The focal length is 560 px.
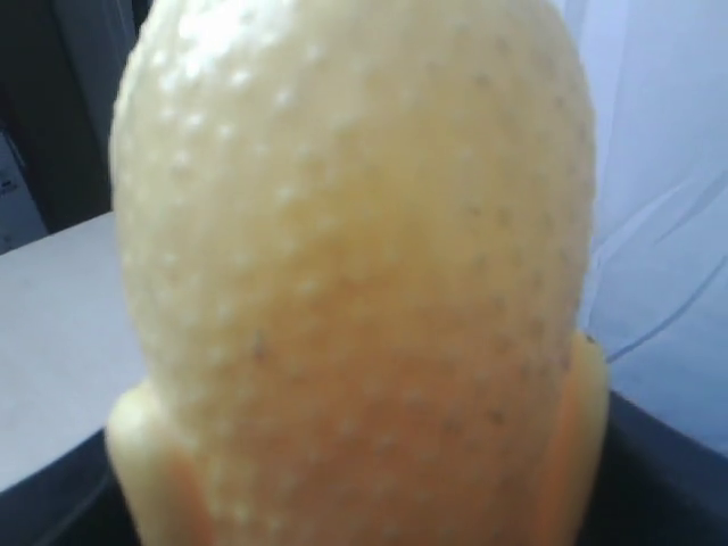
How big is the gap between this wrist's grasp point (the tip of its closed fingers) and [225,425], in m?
0.058

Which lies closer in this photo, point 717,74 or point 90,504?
point 90,504

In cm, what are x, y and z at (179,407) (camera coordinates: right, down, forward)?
(-2.3, 2.0, 7.0)

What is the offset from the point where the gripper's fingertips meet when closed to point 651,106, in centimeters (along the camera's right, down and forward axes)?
(18.2, -12.5, 24.0)

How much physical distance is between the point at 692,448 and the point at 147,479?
73 millimetres

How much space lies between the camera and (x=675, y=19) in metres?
0.334

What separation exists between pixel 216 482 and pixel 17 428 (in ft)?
1.325

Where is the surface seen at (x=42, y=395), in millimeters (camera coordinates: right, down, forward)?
(-237, 108, 419)

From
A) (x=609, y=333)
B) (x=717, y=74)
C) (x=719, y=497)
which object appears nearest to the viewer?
(x=719, y=497)

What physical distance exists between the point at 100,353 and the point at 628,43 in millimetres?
446

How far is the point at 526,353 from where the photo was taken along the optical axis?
7.0 centimetres

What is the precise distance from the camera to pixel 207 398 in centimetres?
6.7

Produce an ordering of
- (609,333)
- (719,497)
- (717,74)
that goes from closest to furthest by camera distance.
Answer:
(719,497) < (717,74) < (609,333)

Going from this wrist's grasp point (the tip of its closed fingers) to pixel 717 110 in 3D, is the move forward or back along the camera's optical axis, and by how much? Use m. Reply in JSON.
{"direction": "forward", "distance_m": 0.216}

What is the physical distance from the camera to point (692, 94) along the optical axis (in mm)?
342

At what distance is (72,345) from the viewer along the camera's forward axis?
465 mm

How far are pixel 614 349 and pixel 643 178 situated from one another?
0.154 meters

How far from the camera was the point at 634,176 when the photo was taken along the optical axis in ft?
1.270

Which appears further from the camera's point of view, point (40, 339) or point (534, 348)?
point (40, 339)

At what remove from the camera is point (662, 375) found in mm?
440

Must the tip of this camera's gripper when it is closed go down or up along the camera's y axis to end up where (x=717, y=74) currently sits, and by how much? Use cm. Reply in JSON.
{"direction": "up", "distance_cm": 13.5}

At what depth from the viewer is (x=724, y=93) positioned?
330 mm

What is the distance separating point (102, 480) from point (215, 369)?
27mm

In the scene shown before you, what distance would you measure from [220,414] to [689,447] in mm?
65

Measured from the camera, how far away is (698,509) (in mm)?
63

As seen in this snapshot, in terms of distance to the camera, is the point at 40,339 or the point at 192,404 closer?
the point at 192,404

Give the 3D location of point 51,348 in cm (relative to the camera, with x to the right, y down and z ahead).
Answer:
(-25.3, 8.1, 46.0)
